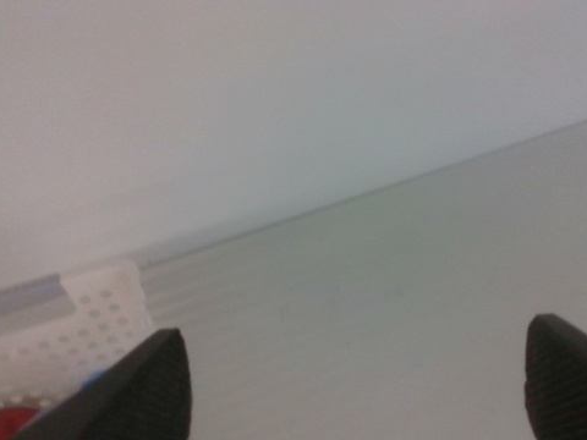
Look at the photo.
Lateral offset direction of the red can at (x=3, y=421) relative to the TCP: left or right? Left.
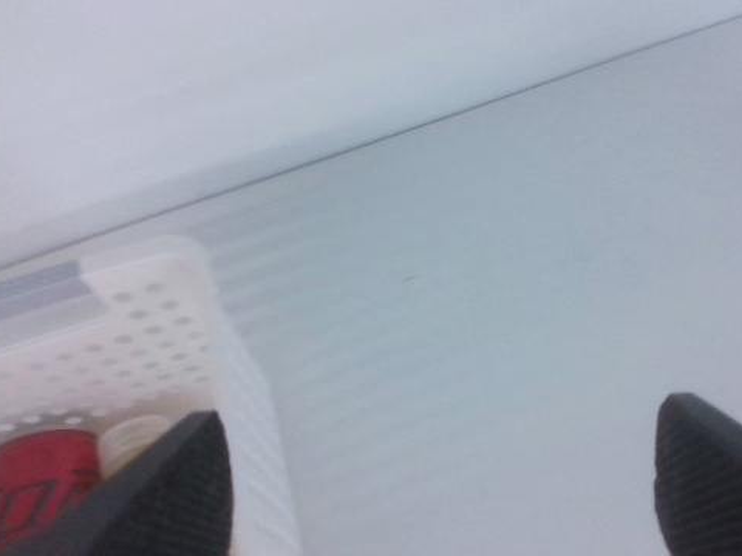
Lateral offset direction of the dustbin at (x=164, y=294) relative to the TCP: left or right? Left.
